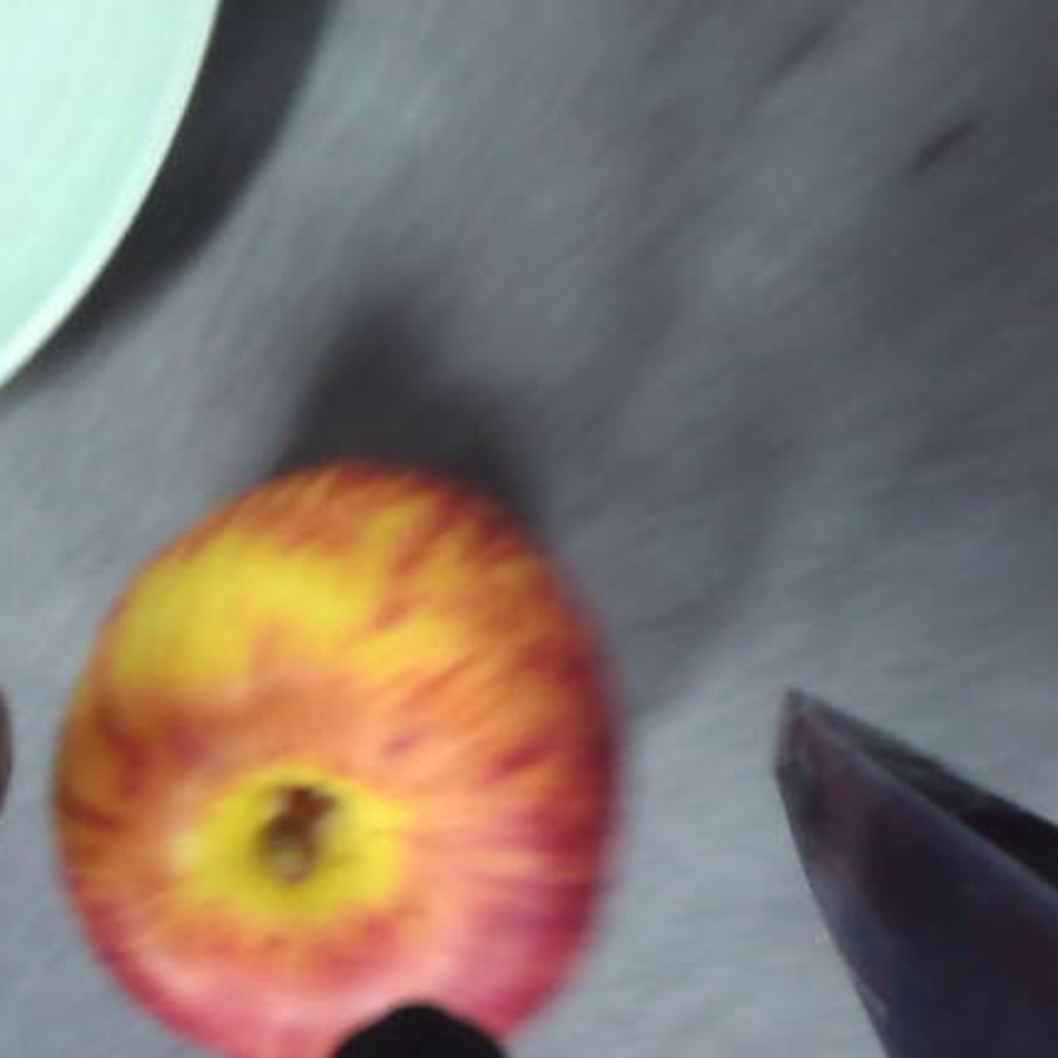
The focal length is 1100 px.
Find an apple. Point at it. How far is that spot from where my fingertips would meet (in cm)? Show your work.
Where the fingertips would meet: pixel (399, 720), depth ≈ 13.4 cm
Apple: pixel (335, 779), depth ≈ 11.9 cm
Forward = object depth - fingertip depth = 11.9 - 13.4 = -1.5 cm
Right of the fingertips ≈ -0.7 cm
Down from the fingertips ≈ 0.3 cm
Total distance = √(forward² + right² + down²) = √((-1.5)² + (-0.7)² + 0.3²) = 1.7 cm
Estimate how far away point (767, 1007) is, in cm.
19.4
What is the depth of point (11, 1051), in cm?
20.7
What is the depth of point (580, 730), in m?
0.12
